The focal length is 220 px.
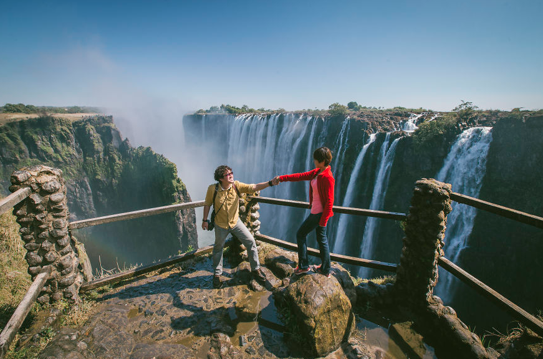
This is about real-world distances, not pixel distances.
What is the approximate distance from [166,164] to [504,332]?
3739cm

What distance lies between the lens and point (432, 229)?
3191mm

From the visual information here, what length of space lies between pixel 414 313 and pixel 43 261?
554 cm

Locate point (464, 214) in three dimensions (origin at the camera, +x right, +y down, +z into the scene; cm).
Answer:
(1272, 232, 1480)

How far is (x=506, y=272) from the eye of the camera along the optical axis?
1393cm

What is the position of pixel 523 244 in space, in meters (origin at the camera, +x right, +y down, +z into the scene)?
(15.06, 3.85, 13.41)

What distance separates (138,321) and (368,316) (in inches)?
133

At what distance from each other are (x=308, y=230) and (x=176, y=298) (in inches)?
97.7

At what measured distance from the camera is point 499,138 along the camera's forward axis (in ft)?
47.3

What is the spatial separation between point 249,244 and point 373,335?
2.22m

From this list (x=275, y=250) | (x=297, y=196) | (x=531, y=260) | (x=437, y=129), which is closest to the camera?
(x=275, y=250)

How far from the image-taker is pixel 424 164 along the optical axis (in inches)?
676

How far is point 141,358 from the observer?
8.59 ft

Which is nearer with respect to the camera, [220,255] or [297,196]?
[220,255]

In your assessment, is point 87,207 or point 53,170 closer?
point 53,170

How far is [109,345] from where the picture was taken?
2.83 metres

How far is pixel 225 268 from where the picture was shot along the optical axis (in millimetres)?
4480

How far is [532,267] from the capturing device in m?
13.0

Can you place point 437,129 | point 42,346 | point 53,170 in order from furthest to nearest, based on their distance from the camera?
point 437,129 > point 53,170 > point 42,346

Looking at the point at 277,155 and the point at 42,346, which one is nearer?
the point at 42,346

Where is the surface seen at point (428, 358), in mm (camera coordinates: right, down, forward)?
(1885, 2151, 2697)

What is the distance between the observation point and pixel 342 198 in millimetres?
21281

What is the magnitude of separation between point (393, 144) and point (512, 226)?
8.64 metres
